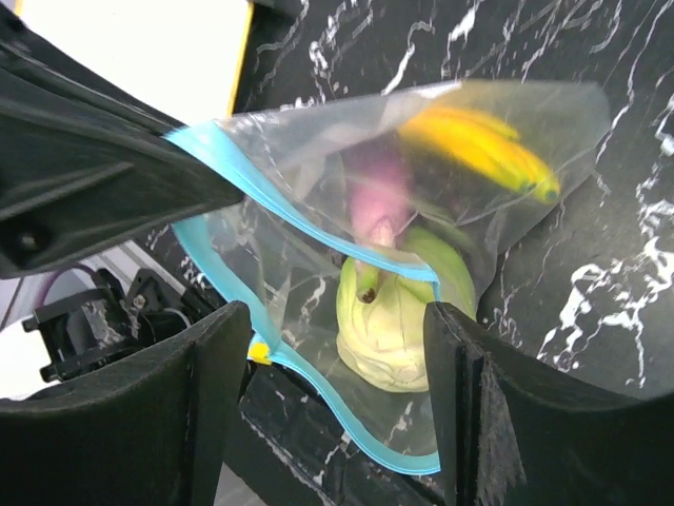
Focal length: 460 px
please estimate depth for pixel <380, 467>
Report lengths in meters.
Approximately 0.396 meters.
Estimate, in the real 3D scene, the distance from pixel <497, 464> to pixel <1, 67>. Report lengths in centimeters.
The distance is about 16.1 centimeters.
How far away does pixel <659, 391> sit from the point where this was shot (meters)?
0.299 meters.
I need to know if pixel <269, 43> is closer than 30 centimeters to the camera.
no
